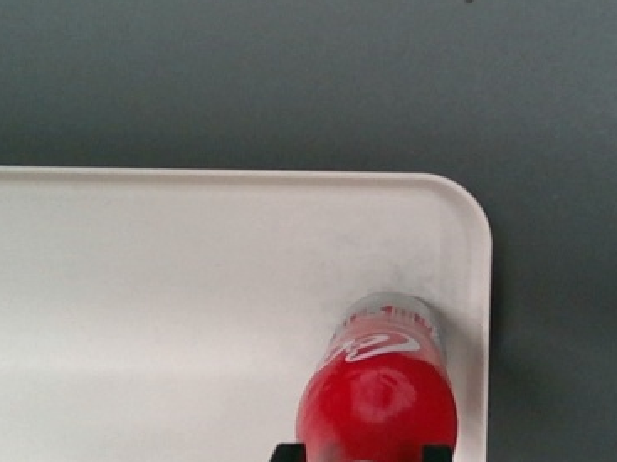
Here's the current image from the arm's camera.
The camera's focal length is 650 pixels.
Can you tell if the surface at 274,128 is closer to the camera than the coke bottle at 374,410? no
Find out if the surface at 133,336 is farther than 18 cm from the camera yes
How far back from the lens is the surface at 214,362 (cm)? roughly 32.7 cm
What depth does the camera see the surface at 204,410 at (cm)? roughly 32.5 cm
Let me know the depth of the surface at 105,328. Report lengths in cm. roughly 33.9 cm
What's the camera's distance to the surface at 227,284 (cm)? roughly 33.0 cm
